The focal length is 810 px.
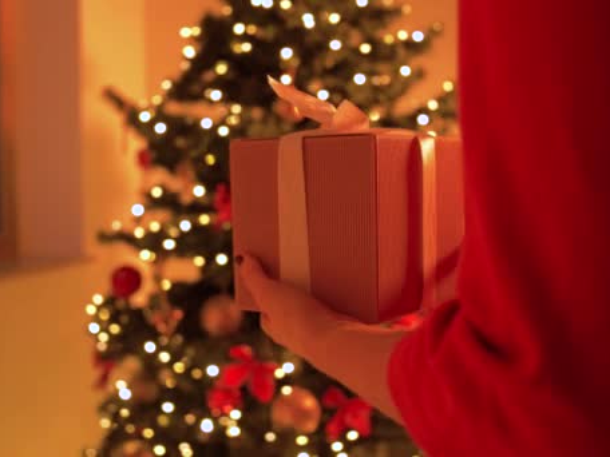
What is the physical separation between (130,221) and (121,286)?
2.89ft

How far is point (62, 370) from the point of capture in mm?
2443

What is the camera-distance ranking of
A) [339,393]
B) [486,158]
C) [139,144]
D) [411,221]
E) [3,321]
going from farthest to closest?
[139,144] > [3,321] > [339,393] > [411,221] > [486,158]

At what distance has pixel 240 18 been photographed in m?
1.78

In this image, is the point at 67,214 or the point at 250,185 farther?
the point at 67,214

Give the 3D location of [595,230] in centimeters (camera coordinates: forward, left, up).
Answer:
(30, -11, 0)

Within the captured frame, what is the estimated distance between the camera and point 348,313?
2.05ft

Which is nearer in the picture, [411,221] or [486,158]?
[486,158]

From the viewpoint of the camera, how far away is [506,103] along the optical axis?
0.31 metres

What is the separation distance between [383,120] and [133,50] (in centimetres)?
127

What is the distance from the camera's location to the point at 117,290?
6.00ft

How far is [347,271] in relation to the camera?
24.7 inches

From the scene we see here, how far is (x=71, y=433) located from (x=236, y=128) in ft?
4.25

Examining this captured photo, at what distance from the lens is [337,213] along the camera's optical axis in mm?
634

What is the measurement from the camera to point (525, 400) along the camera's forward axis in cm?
32

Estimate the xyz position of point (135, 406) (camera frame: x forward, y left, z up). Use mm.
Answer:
(1854, 390, -412)

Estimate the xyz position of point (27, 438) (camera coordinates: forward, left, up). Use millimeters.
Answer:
(2318, 804, -610)

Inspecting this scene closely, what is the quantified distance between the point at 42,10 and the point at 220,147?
44.0 inches

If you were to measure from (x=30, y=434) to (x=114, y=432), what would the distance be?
558 millimetres

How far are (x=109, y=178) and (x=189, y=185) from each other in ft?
2.94

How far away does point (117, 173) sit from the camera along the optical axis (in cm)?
266

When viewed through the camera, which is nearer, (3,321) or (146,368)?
(146,368)

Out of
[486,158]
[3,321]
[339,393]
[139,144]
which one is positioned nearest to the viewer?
[486,158]
